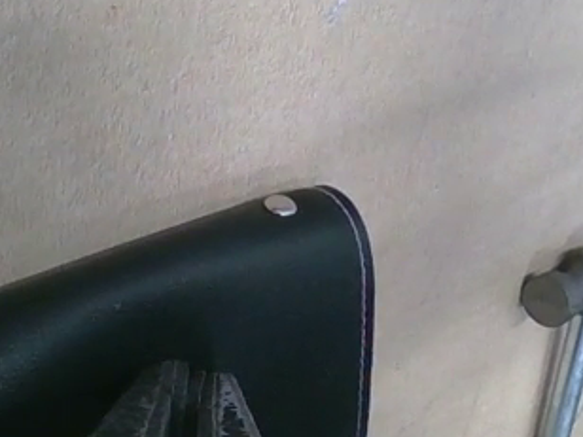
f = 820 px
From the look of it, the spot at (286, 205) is 0.169 metres from the camera.
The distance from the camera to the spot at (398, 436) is 0.245 metres.
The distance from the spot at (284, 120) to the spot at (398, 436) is 0.118 metres.
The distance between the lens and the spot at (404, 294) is 0.223 metres.
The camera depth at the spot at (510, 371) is 0.281 metres.
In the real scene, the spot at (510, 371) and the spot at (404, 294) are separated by 0.080 metres, point to point.
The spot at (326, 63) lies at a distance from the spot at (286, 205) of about 0.032 metres.
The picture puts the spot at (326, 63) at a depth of 0.175 metres.
